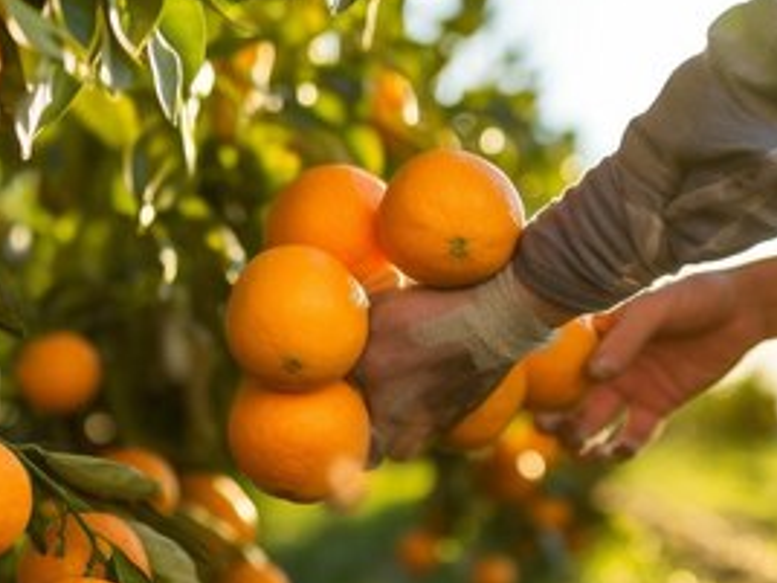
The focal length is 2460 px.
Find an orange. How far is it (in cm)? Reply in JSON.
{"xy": [450, 218], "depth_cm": 127.2}
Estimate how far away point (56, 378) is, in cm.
162.0
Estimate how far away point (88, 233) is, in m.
1.777
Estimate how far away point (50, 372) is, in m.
1.619
